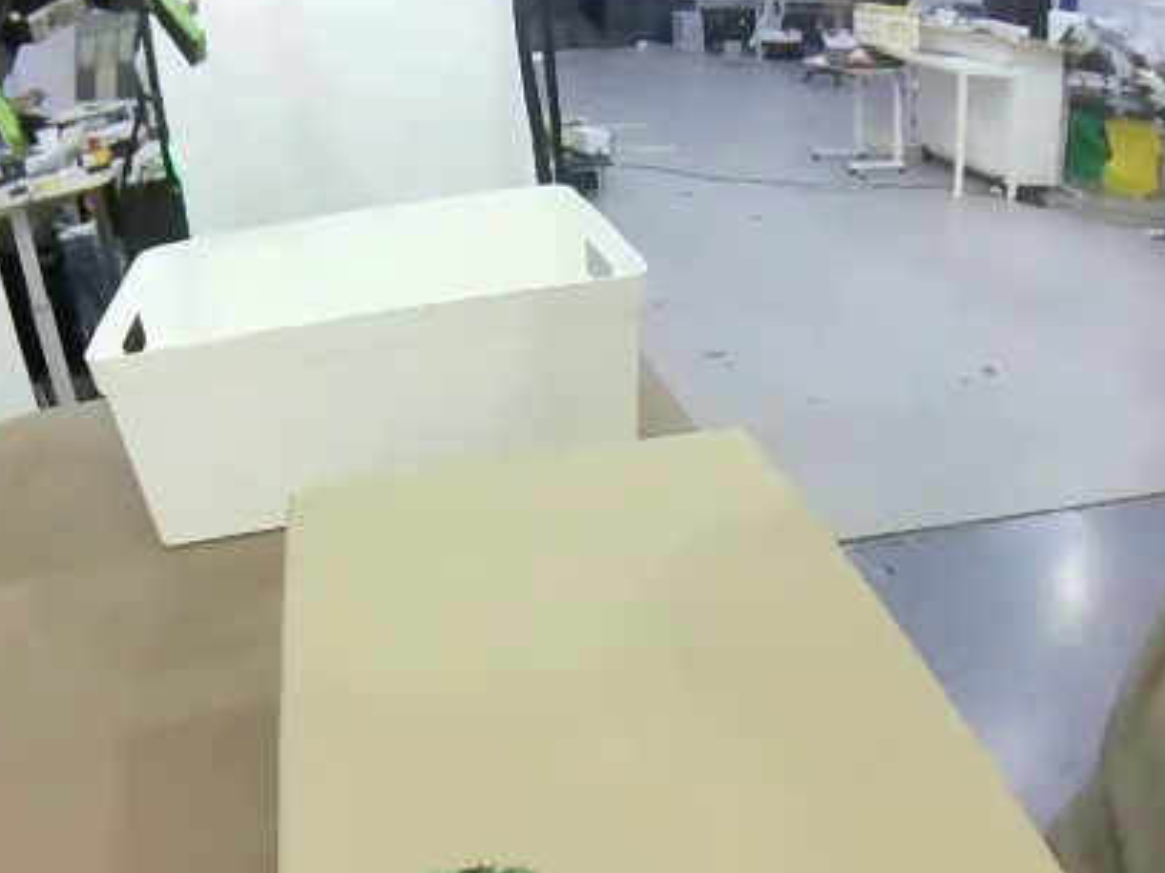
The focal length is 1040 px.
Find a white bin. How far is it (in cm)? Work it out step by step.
Location: (273, 362)
Edges: (113, 407), (641, 305)
Span in the image = √((641 − 113)² + (407 − 305)²) = 538 px
Real span ≈ 33.1 cm
Depth = focal length × real span ÷ span in the image = 1040 × 33.1 ÷ 538 = 64.0 cm
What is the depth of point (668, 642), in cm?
35.4
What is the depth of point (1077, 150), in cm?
443.8
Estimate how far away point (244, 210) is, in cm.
226.7
